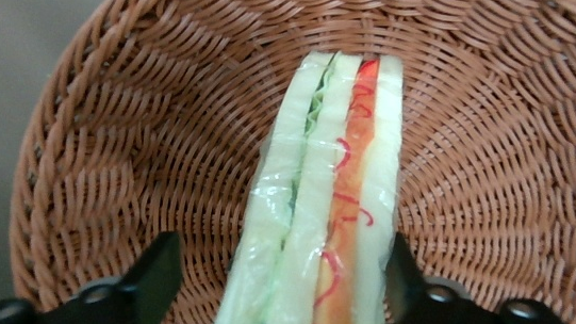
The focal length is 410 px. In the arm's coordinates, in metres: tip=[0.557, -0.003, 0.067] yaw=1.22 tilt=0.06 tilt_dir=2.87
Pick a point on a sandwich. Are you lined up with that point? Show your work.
Sandwich: pixel (330, 192)
Spot straight below the gripper: (285, 244)
Gap right in the picture ≈ 0.018 m
Gap up in the picture ≈ 0.027 m
Picture right, in the arm's axes = (cos(yaw), sin(yaw)) = (cos(1.22), sin(1.22)) = (0.344, 0.939)
Picture up, in the arm's axes = (-sin(yaw), cos(yaw)) = (-0.939, 0.344)
Move = gap right × picture right + gap up × picture up = 0.018 × (0.344, 0.939) + 0.027 × (-0.939, 0.344) = (-0.019, 0.026) m
Target = tip + move = (0.557, -0.003) + (-0.019, 0.026) = (0.538, 0.023) m
Length of the move = √((-0.019)² + 0.026²) = 0.032 m
Lined up (within 0.02 m)? 0.032 ≥ 0.02, so no
